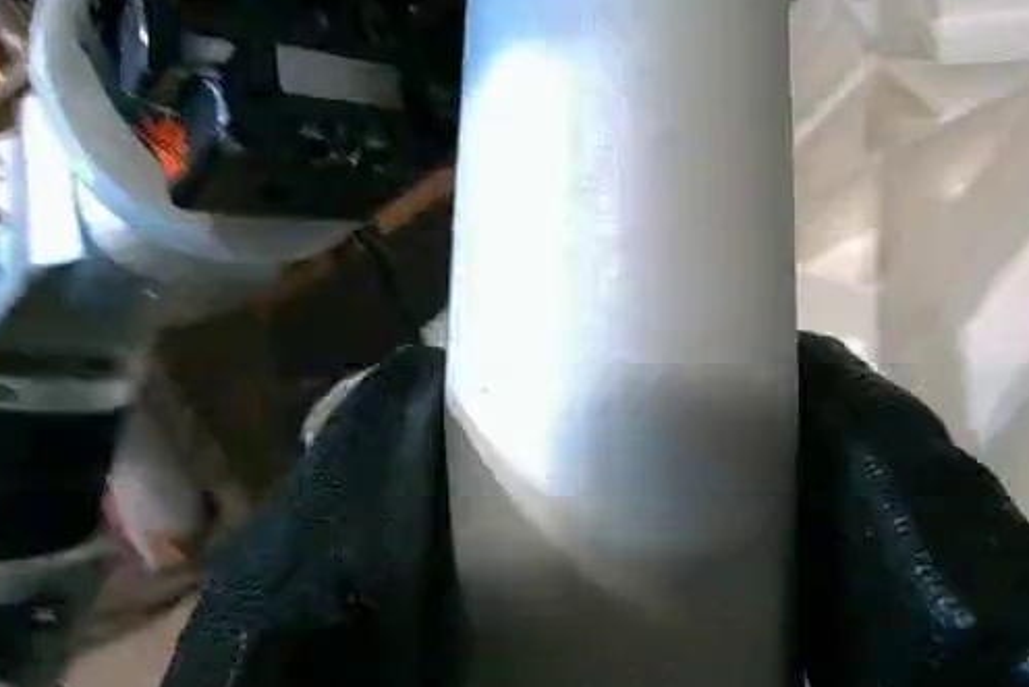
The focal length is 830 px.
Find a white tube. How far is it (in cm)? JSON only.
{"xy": [621, 339], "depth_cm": 8.0}
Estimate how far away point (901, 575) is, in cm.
6.9
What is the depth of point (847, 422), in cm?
8.3
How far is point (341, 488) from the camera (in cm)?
7.4
